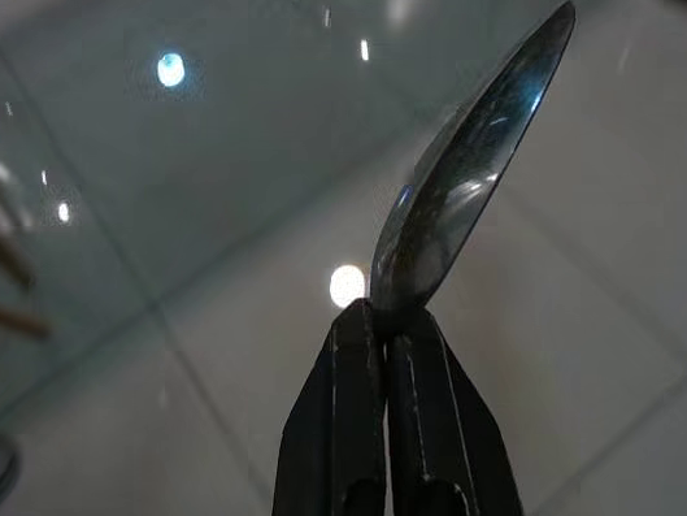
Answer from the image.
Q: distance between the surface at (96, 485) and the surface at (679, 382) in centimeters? 82.4 cm or so.
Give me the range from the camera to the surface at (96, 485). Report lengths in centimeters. The depth is 76.4 cm.
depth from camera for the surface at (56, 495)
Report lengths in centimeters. The camera is 76.8 cm from the surface at (56, 495).
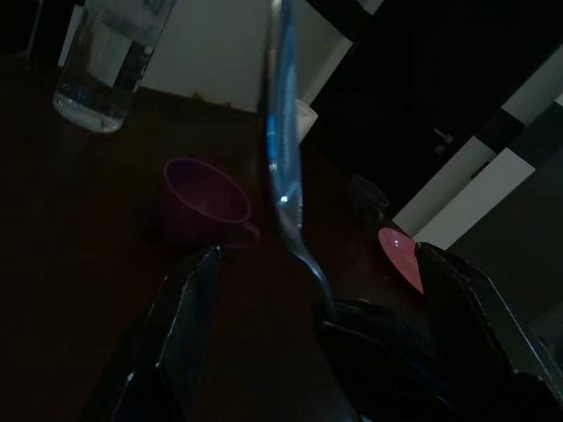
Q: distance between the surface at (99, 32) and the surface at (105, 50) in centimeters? 1.6 cm or so.
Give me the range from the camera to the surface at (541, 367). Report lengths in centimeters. The depth is 6.3 cm.
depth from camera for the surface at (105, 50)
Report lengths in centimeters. The camera is 35.1 cm from the surface at (105, 50).
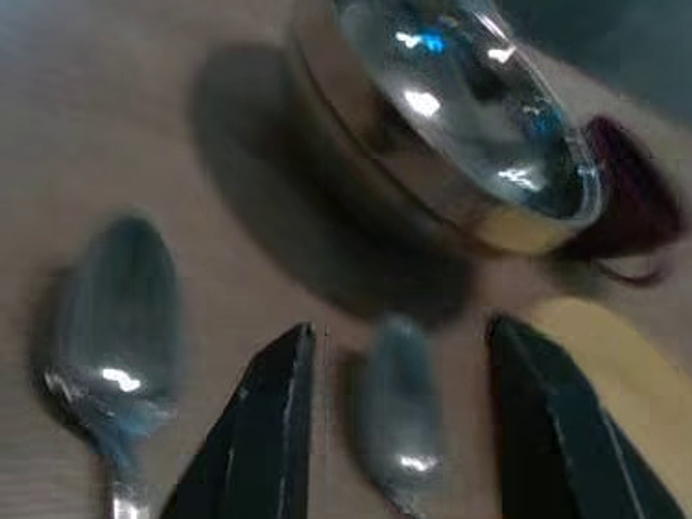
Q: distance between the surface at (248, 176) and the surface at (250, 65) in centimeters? 6.9 cm or so.
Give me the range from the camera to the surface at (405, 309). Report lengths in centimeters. The depth is 30.1 cm.
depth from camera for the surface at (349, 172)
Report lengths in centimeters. The camera is 27.4 cm from the surface at (349, 172).
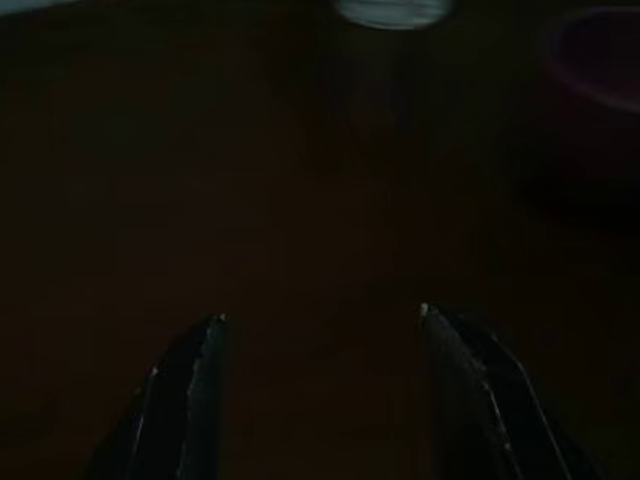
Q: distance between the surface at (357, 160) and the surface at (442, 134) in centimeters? 4.8 cm or so.
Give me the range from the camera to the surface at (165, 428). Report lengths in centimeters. The depth is 7.3 cm.
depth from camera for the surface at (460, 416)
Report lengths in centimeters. The camera is 8.6 cm from the surface at (460, 416).
